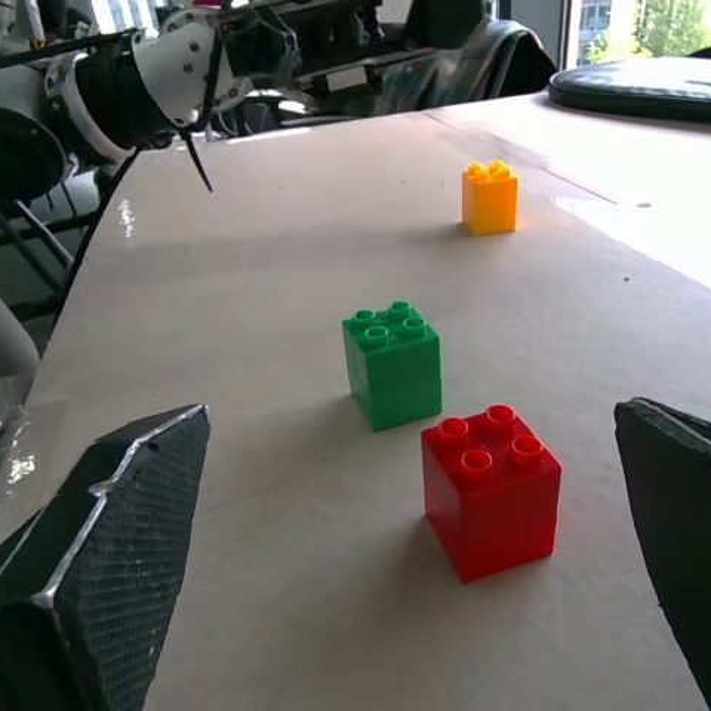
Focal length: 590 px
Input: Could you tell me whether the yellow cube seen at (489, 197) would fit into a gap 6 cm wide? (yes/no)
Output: Yes.
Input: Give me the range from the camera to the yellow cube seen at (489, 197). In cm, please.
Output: 37.8 cm.
